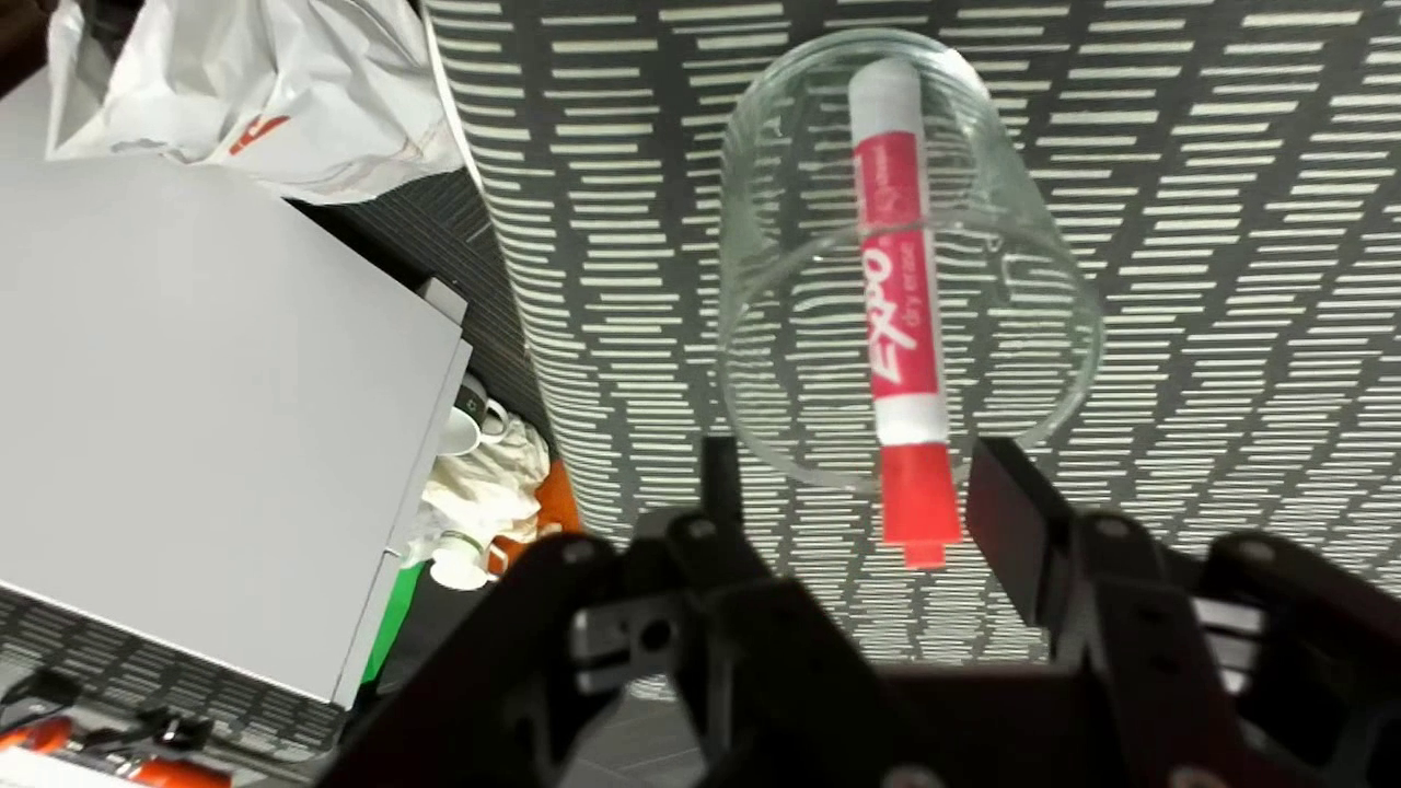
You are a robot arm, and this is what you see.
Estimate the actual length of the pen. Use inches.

about 5.2 in

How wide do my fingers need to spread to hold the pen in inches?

about 0.7 in

